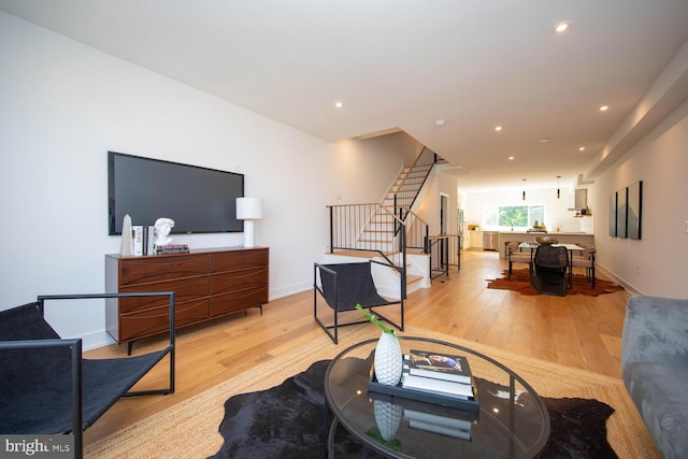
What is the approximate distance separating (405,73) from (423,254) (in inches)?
129

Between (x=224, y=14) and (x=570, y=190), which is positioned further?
(x=570, y=190)

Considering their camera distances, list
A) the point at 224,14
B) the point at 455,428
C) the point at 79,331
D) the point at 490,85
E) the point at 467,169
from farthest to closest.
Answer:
1. the point at 467,169
2. the point at 490,85
3. the point at 79,331
4. the point at 224,14
5. the point at 455,428

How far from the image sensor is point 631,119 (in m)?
3.80

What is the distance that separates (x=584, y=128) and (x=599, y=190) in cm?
423

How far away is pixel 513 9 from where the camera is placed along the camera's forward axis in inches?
79.7

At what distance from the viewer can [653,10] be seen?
200 cm

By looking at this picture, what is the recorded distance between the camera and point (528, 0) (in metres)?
1.94

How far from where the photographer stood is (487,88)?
3176 mm

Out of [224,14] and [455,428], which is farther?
[224,14]

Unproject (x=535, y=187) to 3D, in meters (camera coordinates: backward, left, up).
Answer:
(-11.40, -7.72, 1.69)

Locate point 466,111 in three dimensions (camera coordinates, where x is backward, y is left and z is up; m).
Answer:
(-3.78, -1.63, 1.58)

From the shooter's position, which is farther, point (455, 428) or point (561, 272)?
point (561, 272)

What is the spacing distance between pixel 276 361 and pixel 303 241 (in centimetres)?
262

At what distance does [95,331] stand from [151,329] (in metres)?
0.63

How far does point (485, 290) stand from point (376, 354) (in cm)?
417

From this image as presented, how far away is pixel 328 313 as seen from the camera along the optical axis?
355 centimetres

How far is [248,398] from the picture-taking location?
71.6 inches

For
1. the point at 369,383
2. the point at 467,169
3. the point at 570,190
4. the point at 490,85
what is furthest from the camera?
the point at 570,190

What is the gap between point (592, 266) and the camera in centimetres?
505

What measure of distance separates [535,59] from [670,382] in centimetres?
265

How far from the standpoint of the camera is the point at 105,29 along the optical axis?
2.32m

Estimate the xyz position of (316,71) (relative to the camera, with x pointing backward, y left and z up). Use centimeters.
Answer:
(-287, 28, 160)
